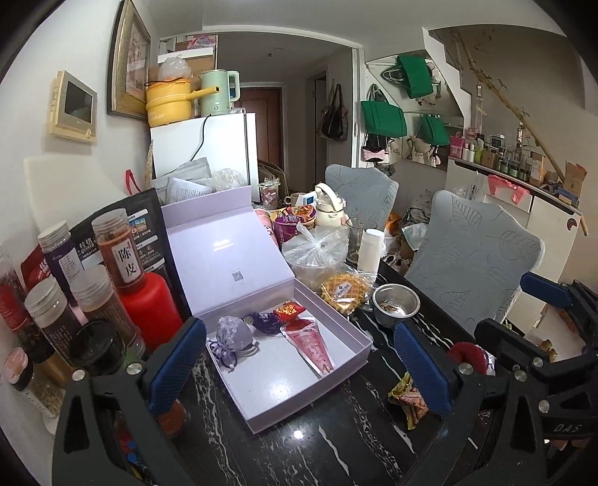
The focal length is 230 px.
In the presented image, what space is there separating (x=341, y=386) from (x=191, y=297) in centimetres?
30.6

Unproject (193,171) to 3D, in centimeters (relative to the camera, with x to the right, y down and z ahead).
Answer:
(-30.2, -23.5, 58.4)

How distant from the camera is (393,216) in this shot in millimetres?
2134

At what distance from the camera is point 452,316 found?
0.581 m

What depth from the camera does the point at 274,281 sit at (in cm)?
45.9

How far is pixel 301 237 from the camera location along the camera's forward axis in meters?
0.539

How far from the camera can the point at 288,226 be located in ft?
2.039

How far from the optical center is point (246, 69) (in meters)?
2.248

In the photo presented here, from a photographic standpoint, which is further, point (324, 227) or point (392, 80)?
point (392, 80)

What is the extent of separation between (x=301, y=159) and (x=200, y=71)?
260.4 centimetres

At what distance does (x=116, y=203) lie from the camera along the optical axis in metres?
0.303

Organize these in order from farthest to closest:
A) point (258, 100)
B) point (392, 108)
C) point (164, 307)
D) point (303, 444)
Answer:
point (258, 100) → point (392, 108) → point (164, 307) → point (303, 444)

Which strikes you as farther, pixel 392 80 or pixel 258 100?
pixel 258 100

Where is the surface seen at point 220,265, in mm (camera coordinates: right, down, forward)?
(-156, 26, 446)

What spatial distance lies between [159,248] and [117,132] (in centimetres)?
61.0

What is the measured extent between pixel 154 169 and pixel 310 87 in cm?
276.4

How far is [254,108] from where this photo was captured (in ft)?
10.852

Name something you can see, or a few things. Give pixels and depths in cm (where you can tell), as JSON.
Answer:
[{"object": "dark purple pouch", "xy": [266, 322], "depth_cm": 42.3}, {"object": "pale purple drawstring pouch", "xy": [234, 333], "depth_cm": 35.2}, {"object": "jars", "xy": [112, 258], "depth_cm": 23.9}, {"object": "steel bowl", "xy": [396, 304], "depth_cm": 45.3}, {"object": "lavender gift box", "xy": [348, 359]}, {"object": "black marble table", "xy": [336, 441], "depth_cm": 23.3}]
